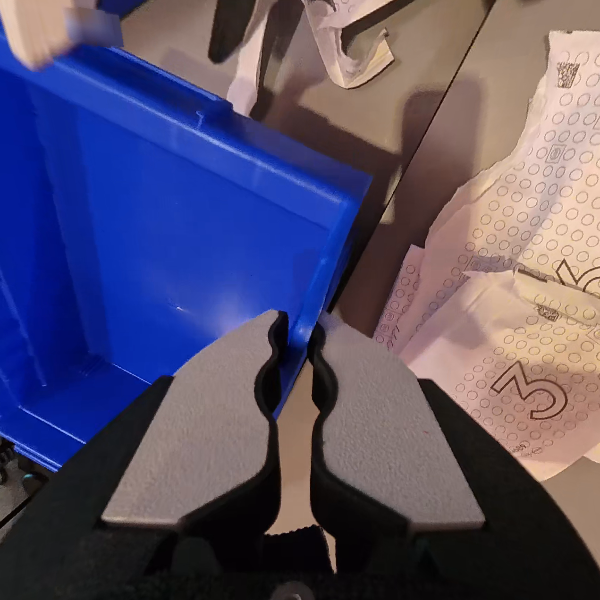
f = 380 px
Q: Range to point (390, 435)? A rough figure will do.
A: about 8 cm
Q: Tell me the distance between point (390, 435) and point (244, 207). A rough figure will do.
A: about 16 cm
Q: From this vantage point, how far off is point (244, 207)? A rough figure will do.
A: about 21 cm
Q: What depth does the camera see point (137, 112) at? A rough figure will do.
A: about 14 cm
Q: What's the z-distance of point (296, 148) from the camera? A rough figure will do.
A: about 16 cm
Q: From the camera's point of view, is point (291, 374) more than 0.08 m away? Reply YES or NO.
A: YES
